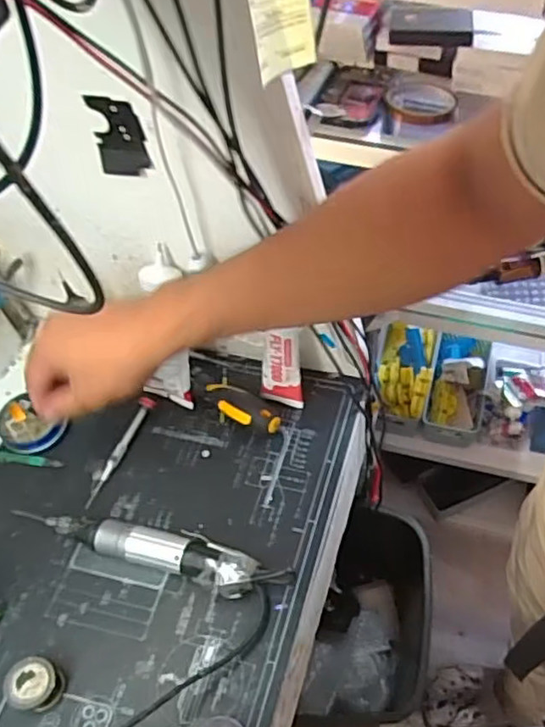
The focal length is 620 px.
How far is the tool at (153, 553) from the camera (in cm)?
55.5
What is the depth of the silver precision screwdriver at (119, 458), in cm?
61.2
